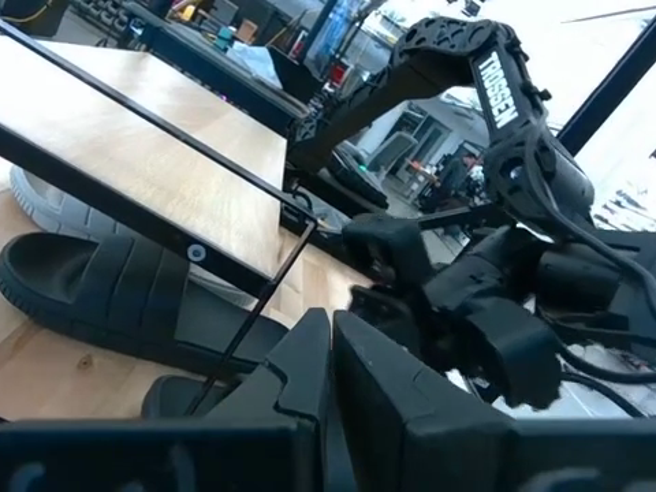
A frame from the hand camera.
Which way — right or left — should the gripper move to back off from the light grey slide near (63, 216)?
Right.
Using the black slide near (187, 321) as the anchor, say whether the light grey slide near (63, 216) is right or left of it in the image.
Left.
As the frame is displayed, does the black slide near (187, 321) sit down or up from the light grey slide near (63, 216)?
Down.
